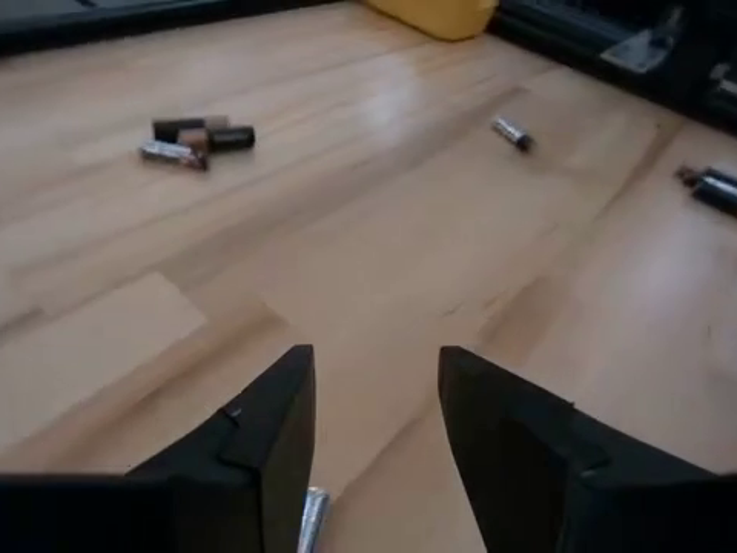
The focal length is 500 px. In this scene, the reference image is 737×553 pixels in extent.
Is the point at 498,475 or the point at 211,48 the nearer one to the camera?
the point at 498,475

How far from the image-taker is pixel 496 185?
362 mm

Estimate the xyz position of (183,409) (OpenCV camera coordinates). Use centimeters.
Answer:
(-7.2, 5.2, 18.8)

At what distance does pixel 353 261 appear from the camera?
0.890ft

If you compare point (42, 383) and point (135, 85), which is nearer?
point (42, 383)

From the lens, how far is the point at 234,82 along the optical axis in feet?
1.291

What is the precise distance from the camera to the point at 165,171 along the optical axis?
29.2 cm

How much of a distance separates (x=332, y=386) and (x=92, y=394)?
3.76 inches

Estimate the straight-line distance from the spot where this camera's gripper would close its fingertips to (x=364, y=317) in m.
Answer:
0.135

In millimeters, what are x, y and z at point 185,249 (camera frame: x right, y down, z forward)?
(-95, -14, 250)

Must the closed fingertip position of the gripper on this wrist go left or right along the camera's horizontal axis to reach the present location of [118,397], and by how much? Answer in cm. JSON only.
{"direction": "left", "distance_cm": 9.9}

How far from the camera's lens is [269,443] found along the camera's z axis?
64 millimetres

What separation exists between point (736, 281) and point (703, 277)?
23mm

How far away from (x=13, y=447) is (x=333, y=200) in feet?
0.678

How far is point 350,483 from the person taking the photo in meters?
0.184

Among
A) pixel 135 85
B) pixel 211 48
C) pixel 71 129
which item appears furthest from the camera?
pixel 211 48

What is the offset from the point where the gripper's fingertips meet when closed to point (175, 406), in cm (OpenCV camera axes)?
(-7.7, 3.1, 7.9)

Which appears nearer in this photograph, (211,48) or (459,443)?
(459,443)

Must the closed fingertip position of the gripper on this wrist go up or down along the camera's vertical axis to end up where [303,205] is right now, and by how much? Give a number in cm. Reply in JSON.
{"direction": "up", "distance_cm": 6.3}

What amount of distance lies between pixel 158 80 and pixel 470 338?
303 millimetres

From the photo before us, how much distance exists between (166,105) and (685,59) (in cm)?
50.7

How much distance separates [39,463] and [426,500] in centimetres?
13.9

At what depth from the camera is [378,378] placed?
0.724 feet

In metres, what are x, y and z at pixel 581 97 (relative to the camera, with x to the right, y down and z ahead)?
(0.216, -0.183, 0.525)

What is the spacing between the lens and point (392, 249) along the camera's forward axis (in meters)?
0.286

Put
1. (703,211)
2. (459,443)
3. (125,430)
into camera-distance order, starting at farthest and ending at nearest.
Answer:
(703,211)
(125,430)
(459,443)

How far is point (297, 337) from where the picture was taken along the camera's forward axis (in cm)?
22.6
